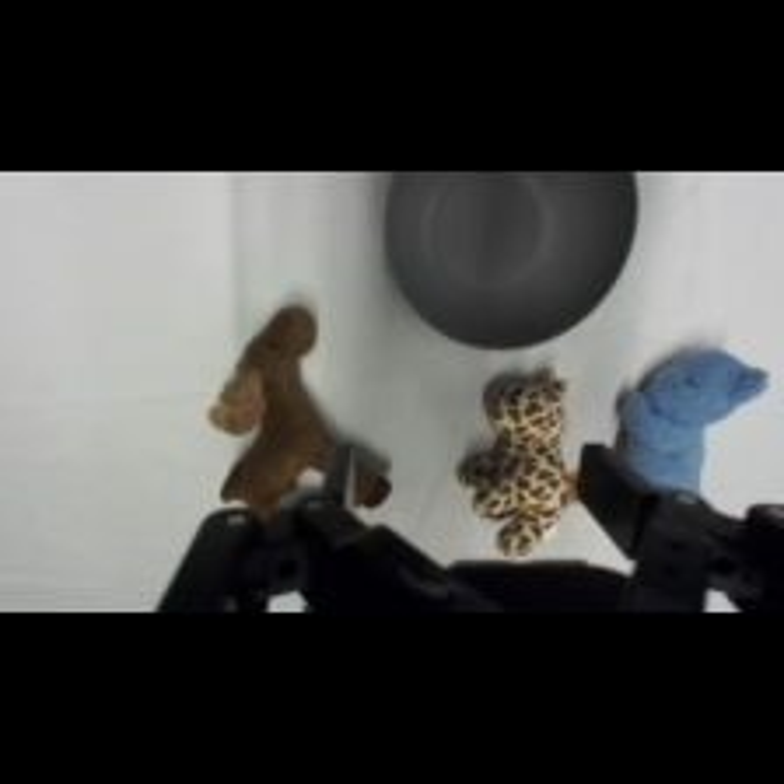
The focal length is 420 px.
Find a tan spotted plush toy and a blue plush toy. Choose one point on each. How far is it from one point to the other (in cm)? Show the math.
Tan spotted plush toy: pixel (516, 460), depth ≈ 36.4 cm
Blue plush toy: pixel (687, 421), depth ≈ 35.3 cm
Gap in the image plane ≈ 14.4 cm
Depth gap = 36.4 - 35.3 = 1.1 cm
Straight-line distance = √(gap in the image plane² + depth gap²) = √(14.4² + 1.1²) = 14.4 cm
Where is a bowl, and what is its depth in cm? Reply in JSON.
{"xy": [512, 253], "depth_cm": 35.6}
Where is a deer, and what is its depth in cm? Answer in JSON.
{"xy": [278, 421], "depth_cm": 35.6}
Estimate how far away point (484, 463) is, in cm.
39.6
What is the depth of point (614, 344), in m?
0.383
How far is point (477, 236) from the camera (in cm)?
35.3
